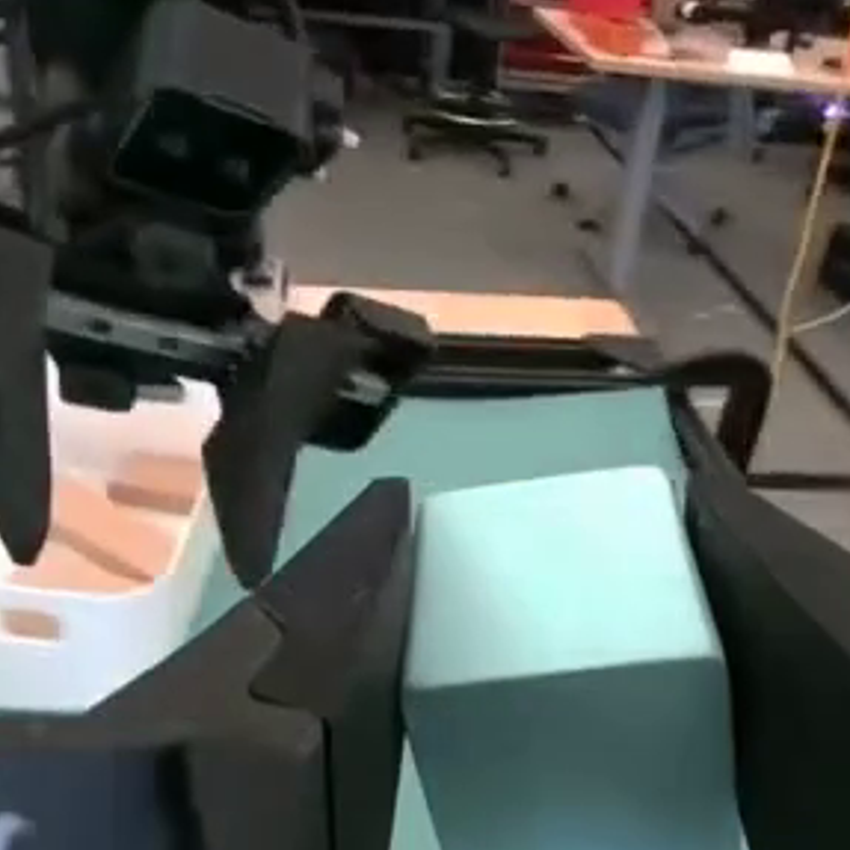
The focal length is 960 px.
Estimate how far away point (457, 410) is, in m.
0.669
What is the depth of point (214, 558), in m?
0.519
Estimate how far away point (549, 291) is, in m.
2.719
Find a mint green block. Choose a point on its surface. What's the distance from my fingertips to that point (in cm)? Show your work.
Where the fingertips would meet: pixel (535, 517), depth ≈ 10.9 cm
Mint green block: pixel (567, 673), depth ≈ 8.0 cm
Ahead = object depth - fingertip depth = 8.0 - 10.9 = -2.9 cm
Right of the fingertips ≈ 0.0 cm
Down from the fingertips ≈ 0.8 cm
Total distance = √(ahead² + right² + down²) = √((-2.9)² + 0.0² + 0.8²) = 3.0 cm
